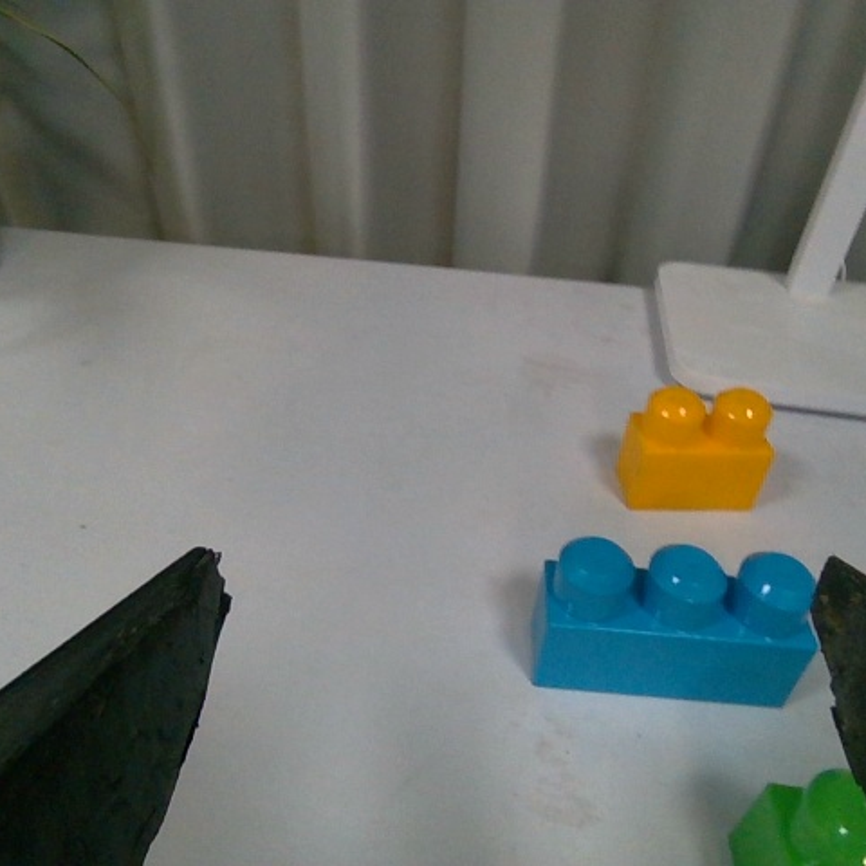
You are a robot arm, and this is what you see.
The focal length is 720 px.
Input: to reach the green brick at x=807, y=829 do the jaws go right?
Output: yes
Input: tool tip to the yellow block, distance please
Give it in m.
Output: 0.260 m
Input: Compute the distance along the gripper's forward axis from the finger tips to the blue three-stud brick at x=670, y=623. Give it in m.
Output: 0.107 m
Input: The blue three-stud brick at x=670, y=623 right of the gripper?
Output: yes
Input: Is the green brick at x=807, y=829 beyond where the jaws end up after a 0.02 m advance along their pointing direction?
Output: yes
